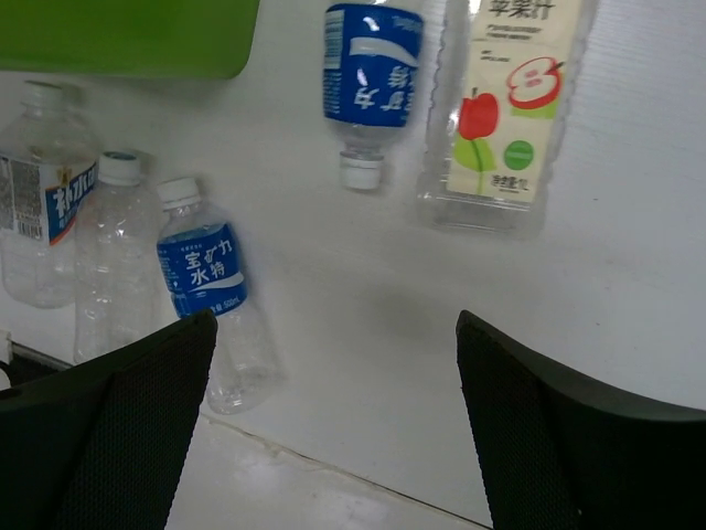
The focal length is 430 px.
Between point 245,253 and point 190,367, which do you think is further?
point 245,253

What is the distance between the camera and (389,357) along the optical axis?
40.4 centimetres

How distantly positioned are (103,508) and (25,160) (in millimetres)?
367

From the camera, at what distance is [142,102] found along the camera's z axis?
1.231 ft

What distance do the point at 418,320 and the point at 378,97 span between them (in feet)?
0.636

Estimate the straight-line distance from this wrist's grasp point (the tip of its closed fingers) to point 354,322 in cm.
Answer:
25.3

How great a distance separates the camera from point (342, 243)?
378 millimetres

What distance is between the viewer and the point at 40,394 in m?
0.077

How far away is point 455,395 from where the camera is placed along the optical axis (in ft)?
1.320

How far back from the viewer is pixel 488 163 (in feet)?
0.834

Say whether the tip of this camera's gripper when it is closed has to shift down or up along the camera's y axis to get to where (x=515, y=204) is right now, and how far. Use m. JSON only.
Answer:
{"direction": "up", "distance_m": 0.057}

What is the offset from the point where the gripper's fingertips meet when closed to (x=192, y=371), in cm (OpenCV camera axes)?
(-4.2, 1.3, -2.1)

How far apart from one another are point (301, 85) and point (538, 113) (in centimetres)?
18.6

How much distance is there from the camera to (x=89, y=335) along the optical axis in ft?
1.435

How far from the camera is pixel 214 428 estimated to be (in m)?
0.480

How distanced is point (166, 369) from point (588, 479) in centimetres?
9.6

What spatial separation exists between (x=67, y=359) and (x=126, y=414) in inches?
19.95

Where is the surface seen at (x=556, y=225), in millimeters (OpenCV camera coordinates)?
(157, -35, 333)

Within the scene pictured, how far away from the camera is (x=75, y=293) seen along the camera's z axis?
413 mm

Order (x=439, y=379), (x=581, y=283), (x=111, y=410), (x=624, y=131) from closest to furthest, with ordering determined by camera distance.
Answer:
(x=111, y=410) < (x=624, y=131) < (x=581, y=283) < (x=439, y=379)

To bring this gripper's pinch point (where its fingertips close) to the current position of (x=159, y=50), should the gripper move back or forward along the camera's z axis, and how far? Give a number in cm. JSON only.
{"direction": "forward", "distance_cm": 8.8}

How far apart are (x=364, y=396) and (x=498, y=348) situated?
0.336 metres

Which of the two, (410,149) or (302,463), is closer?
(410,149)

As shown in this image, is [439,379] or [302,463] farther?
[302,463]

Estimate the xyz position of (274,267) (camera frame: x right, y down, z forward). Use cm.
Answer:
(-7.3, -0.4, 40.0)

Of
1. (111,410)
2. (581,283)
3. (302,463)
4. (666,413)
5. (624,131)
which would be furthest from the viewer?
(302,463)

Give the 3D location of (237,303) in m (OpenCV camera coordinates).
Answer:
(-0.100, 0.027, 0.374)
